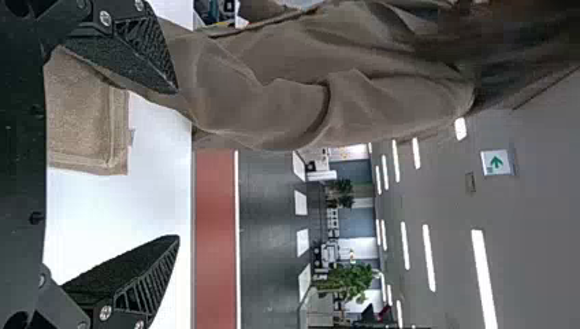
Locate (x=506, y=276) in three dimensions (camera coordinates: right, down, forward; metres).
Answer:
(2.193, 1.166, 3.039)

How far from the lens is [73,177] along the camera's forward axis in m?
0.339

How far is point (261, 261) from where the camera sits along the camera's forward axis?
3.934m

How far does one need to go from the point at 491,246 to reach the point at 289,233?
3.450 meters

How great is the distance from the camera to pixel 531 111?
2.454m

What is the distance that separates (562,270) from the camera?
225.4cm

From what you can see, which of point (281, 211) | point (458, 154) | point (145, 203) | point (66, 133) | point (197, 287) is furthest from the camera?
point (281, 211)

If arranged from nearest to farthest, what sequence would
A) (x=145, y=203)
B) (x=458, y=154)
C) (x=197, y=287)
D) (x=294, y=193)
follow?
(x=145, y=203) → (x=197, y=287) → (x=458, y=154) → (x=294, y=193)

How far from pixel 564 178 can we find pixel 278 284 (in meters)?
3.780

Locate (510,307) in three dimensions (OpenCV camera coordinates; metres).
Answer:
(2.225, 1.483, 3.025)

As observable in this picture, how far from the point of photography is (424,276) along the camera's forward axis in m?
6.431

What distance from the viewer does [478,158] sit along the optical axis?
11.426ft

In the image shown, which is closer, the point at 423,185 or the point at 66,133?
the point at 66,133

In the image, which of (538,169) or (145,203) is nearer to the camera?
(145,203)

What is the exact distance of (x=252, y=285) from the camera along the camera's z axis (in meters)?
3.464

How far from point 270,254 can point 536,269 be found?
3.041 m

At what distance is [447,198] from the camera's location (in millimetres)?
4623

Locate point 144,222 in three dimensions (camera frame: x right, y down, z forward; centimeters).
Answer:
(-22.8, 9.0, 44.9)

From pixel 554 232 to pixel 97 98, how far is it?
3051mm

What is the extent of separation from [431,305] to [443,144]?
354.7 cm

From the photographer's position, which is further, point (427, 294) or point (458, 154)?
point (427, 294)

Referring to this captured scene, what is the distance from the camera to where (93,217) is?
1.186 ft

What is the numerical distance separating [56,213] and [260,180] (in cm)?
381.4
